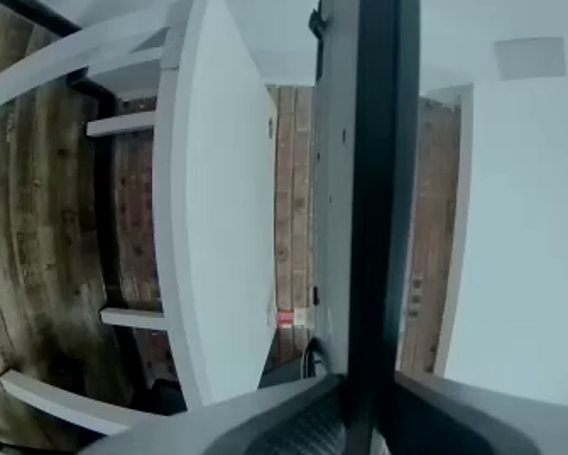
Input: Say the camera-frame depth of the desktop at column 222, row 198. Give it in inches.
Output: 19.3
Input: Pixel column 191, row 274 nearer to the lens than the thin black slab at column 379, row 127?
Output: no
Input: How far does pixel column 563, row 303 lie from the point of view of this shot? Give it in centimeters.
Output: 66.1
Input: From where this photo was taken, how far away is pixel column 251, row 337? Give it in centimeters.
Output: 65.4
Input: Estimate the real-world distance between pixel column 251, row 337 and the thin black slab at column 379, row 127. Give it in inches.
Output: 26.6
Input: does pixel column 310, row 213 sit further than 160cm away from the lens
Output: no
